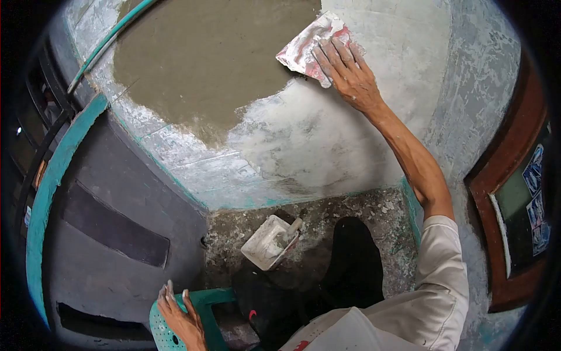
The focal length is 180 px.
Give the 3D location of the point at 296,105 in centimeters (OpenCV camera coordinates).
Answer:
(4.3, -21.6, 49.5)

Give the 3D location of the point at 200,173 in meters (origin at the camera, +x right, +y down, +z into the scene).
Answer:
(-0.359, -0.028, 0.738)

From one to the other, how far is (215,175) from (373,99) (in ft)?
2.194

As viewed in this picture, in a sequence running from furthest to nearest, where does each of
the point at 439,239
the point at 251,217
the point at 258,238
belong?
the point at 251,217 > the point at 258,238 > the point at 439,239

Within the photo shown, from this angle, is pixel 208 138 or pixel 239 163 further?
pixel 239 163

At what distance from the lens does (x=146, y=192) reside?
0.609 metres

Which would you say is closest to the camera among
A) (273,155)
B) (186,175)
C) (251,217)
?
(273,155)

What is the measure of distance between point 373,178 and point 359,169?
139mm

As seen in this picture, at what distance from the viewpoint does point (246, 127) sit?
21.64 inches

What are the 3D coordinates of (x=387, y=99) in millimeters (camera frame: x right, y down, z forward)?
(332, -252, 457)

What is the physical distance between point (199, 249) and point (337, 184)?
2.722ft

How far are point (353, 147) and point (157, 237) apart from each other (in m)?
0.887

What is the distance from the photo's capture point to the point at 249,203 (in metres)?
0.983

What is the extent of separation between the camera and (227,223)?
1022 mm

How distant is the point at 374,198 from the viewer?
35.18 inches

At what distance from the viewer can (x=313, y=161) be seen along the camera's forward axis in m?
0.708

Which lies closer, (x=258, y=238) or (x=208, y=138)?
(x=208, y=138)

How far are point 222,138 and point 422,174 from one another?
1.934 ft

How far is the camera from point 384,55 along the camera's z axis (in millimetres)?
337

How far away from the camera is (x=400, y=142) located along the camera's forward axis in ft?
1.018

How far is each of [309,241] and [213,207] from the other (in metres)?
0.574

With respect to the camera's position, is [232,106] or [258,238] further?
[258,238]

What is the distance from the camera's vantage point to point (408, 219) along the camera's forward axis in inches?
30.48
